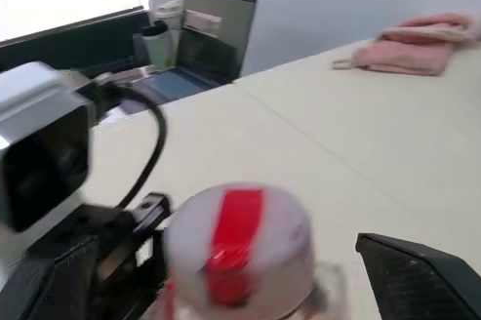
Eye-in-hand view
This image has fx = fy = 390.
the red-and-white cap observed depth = 0.087 m
